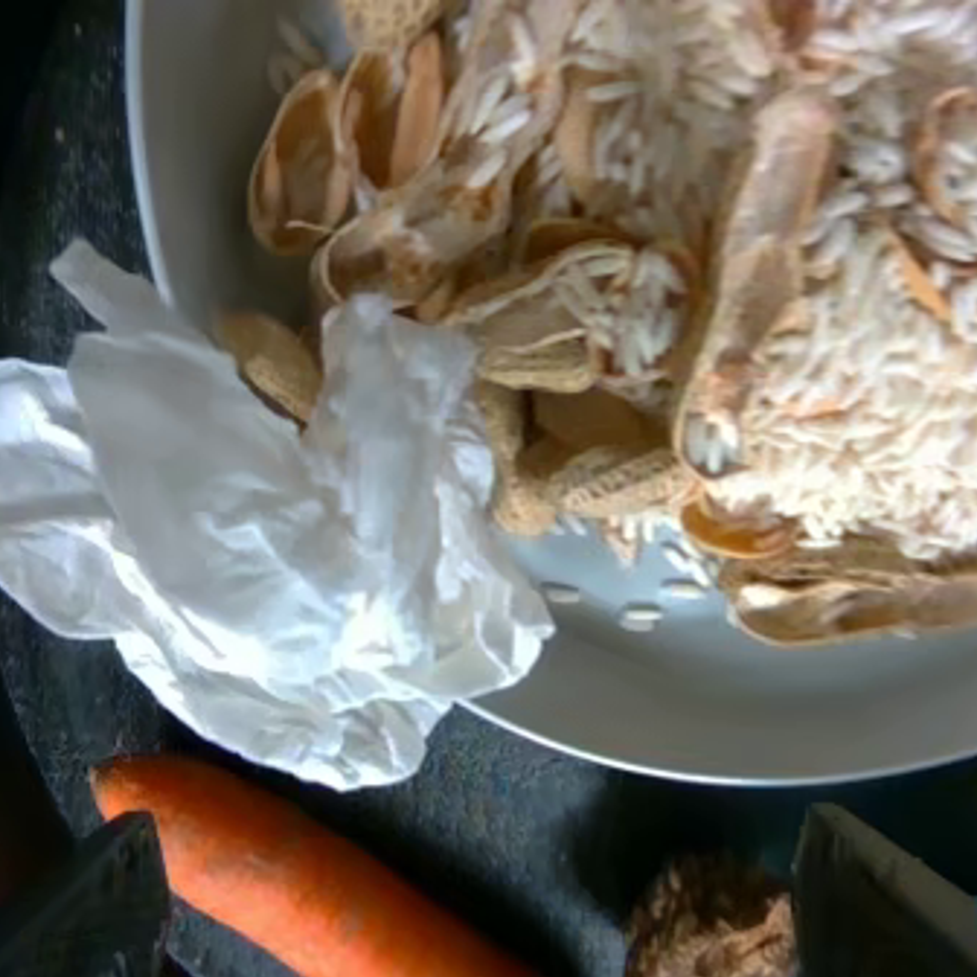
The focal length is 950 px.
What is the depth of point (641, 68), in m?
0.107
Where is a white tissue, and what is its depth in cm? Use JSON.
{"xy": [295, 580], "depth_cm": 9.3}
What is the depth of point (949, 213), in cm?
11.2
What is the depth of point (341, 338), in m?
0.095
